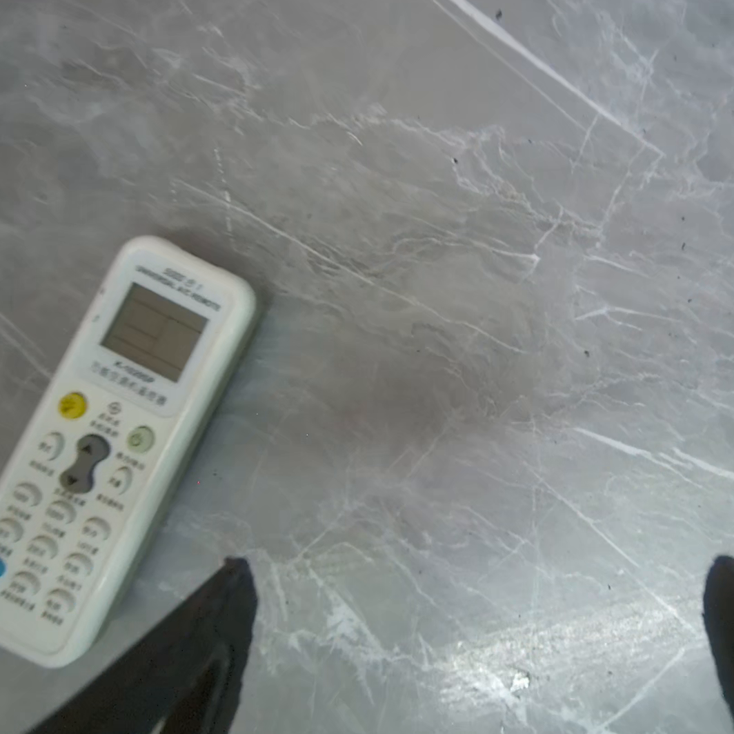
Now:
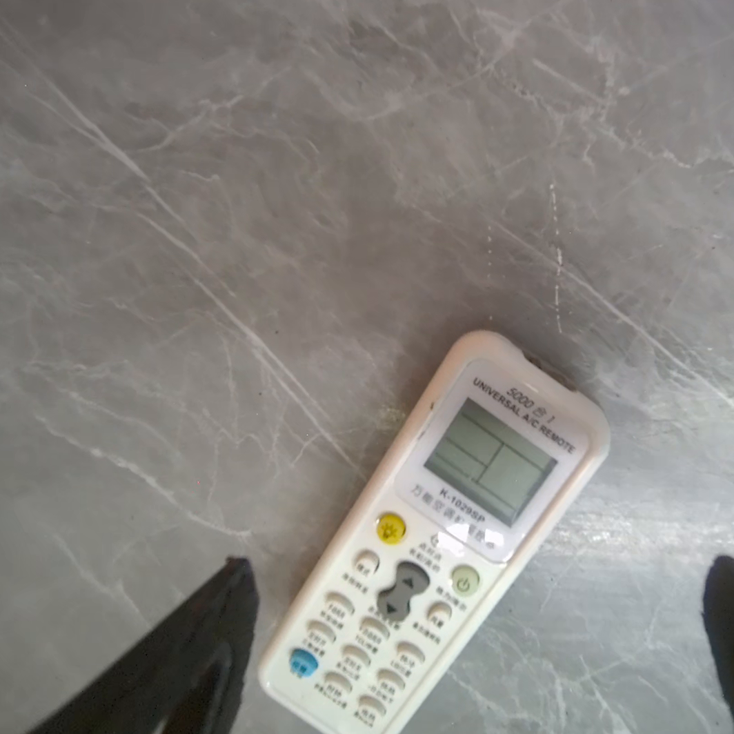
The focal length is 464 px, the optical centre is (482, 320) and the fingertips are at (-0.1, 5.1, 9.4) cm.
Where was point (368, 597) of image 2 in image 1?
[54, 480]
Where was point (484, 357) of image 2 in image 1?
[143, 249]
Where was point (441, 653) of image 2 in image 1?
[125, 519]
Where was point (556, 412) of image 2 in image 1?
[203, 280]
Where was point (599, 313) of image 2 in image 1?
[262, 232]
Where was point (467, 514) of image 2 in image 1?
[139, 379]
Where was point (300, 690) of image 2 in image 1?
out of view
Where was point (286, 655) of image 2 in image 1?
out of view
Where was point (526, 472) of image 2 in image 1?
[188, 336]
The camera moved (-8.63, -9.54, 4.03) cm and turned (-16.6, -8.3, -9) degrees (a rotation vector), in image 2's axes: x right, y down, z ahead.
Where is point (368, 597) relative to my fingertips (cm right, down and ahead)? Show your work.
In image 1: (54, 480)
Lens distortion: small
Without the rotation = (54, 480) rotated by (16.6, 8.3, 9) degrees = (169, 277)
Disparity in y = 277 - 597 = -320 px
Pixels from centre = 277 - 320 = -43 px
Depth = (focal length * move down - pixels from centre * move ahead) / disparity = (464 * (-9.54) - (-43) * 4.03) / (-320) = (-4426.56 - (-173.29)) / (-320) = -4253.27 / (-320) = 13.3 cm
Right of the camera: about -3.3 cm
Down from the camera: about 7.4 cm
From the fingertips = (right, down, depth) - fingertips = (-3.3, 7.4, 13.3) - (-0.1, 5.1, 9.4) = (-3.2, 2.3, 3.9) cm
Between the fingers? no
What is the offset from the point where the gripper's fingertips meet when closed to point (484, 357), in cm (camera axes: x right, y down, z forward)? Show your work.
In image 1: (143, 249)
Lens distortion: small
Without the rotation = (143, 249) rotated by (16.6, 8.3, 9) degrees = (234, 65)
Disparity in y = 65 - 357 = -292 px
Pixels from centre = 65 - 320 = -255 px
Depth = (focal length * move down - pixels from centre * move ahead) / disparity = (464 * (-9.54) - (-255) * 4.03) / (-292) = (-4426.56 - (-1027.65)) / (-292) = -3398.91 / (-292) = 11.6 cm
Right of the camera = (x - centre x) * depth / focal length = (484 - 482) * 11.6 / 464 = 0.0 cm
Down from the camera = (y - centre y) * depth / focal length = (357 - 320) * 11.6 / 464 = 0.9 cm
From the fingertips = (right, down, depth) - fingertips = (0.0, 0.9, 11.6) - (-0.1, 5.1, 9.4) = (0.1, -4.2, 2.2) cm
Between the fingers? no
